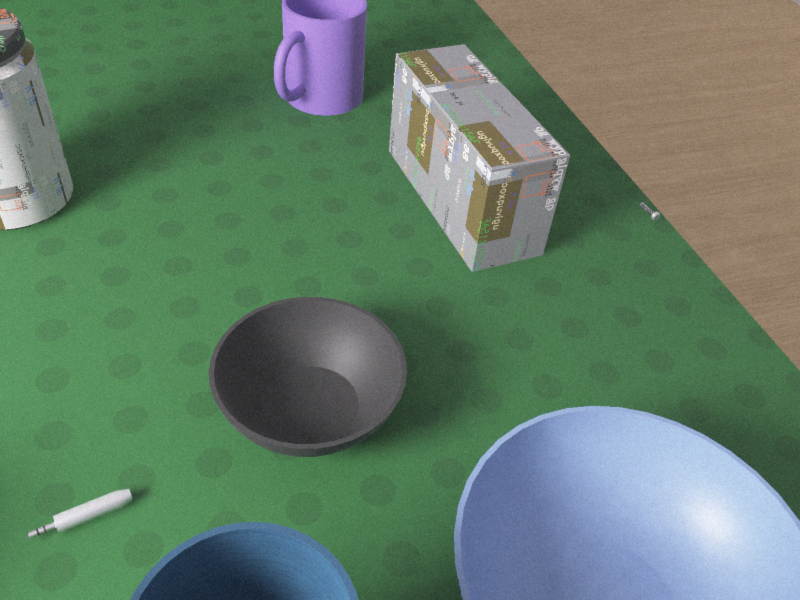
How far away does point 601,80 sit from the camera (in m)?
2.50

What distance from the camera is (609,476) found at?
0.44m

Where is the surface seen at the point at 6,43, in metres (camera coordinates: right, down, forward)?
(-0.257, -0.168, 0.497)

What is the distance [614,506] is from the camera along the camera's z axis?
435 mm

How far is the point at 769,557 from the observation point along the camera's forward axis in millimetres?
392

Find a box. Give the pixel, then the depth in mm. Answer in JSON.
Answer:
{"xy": [475, 156], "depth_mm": 532}

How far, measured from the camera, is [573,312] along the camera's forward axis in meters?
0.56

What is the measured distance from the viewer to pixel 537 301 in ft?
1.85

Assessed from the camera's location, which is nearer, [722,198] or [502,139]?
[502,139]

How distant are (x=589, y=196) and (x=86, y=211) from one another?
419 millimetres

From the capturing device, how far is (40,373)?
1.593ft

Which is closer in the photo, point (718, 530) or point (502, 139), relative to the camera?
point (718, 530)

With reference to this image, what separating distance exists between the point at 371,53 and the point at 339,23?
0.16 meters

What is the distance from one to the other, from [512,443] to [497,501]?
33mm

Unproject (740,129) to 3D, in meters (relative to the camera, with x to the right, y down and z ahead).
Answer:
(1.052, -0.527, 2.346)

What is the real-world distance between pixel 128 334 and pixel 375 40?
47.6 cm

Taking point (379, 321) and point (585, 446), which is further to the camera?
point (379, 321)

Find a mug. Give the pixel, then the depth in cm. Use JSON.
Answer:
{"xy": [322, 55], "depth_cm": 68.1}

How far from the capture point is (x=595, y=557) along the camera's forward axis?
419 mm
